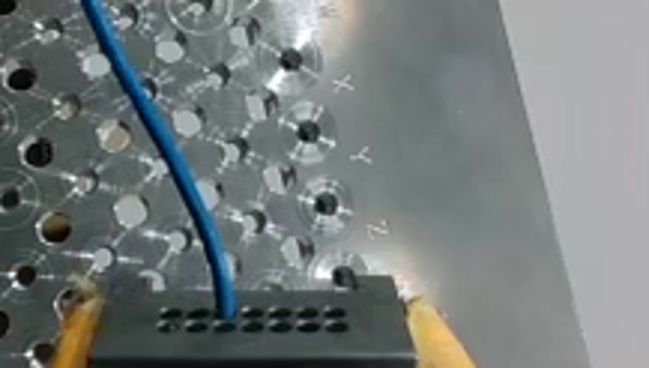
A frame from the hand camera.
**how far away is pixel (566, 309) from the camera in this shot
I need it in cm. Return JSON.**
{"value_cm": 25.4}

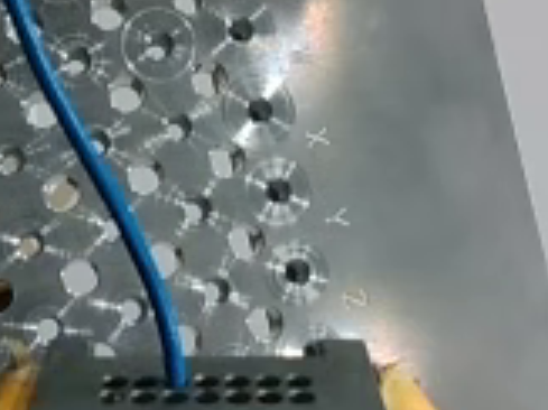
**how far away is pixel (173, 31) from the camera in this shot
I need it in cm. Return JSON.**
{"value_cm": 24.2}

